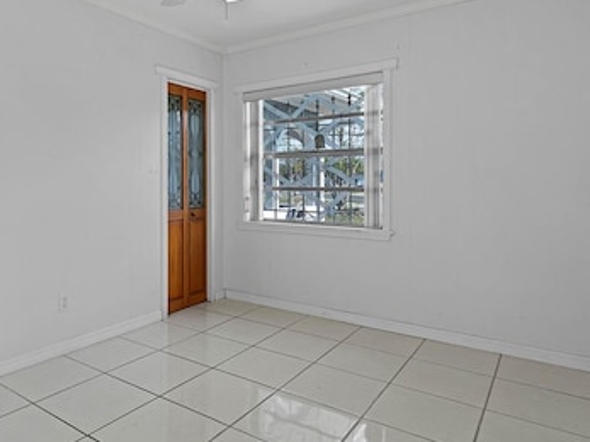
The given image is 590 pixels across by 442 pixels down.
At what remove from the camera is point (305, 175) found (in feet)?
14.8

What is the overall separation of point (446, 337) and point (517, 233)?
37.1 inches

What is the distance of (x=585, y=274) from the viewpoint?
3.43 metres

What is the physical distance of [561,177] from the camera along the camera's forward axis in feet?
11.3

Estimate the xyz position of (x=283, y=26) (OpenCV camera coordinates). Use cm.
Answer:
(-12, -175, 407)

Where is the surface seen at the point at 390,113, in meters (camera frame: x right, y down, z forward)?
(0.74, -0.90, 3.93)

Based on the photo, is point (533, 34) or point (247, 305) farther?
point (247, 305)

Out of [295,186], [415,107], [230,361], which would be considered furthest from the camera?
[295,186]

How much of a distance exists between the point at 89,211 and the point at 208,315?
5.04 feet

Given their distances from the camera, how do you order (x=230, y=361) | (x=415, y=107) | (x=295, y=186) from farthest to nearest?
(x=295, y=186)
(x=415, y=107)
(x=230, y=361)

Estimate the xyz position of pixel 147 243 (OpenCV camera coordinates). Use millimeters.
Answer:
(-1287, 193, 3870)

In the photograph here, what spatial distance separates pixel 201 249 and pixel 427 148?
7.58ft

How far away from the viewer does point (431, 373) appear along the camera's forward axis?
3.28 m

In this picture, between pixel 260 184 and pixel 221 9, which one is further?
pixel 260 184

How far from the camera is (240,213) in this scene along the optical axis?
474 cm

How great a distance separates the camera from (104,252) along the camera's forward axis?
3465mm

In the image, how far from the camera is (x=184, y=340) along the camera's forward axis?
11.8ft

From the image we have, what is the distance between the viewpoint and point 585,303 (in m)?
3.45

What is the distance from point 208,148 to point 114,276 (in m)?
1.66

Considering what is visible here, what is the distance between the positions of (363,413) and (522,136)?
85.7 inches

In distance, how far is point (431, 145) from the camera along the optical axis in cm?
381

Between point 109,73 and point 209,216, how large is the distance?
1.82m

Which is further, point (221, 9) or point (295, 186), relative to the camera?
point (295, 186)
